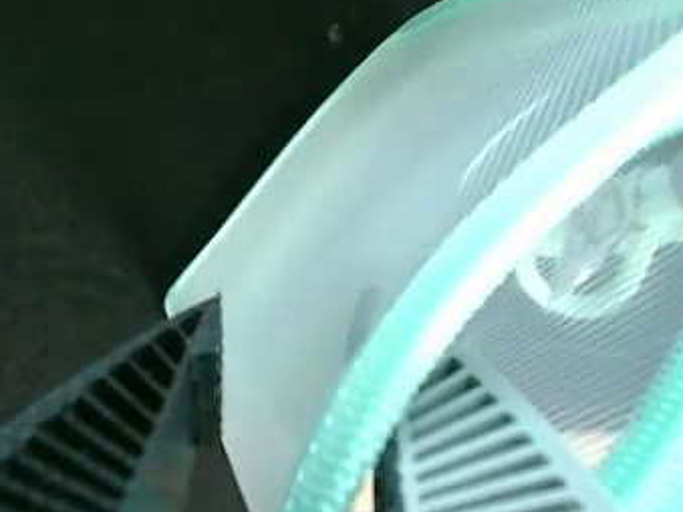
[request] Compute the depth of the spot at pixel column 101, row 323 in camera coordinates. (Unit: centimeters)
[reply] 28.1 centimeters
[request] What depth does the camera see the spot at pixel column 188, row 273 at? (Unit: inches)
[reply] 11.1 inches
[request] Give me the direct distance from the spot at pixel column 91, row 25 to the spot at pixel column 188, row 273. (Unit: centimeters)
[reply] 8.2 centimeters
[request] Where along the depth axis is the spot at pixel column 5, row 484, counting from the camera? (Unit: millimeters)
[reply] 94 millimeters
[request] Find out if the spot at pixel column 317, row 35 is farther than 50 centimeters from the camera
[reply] nope
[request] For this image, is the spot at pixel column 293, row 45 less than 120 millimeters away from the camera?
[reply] nope
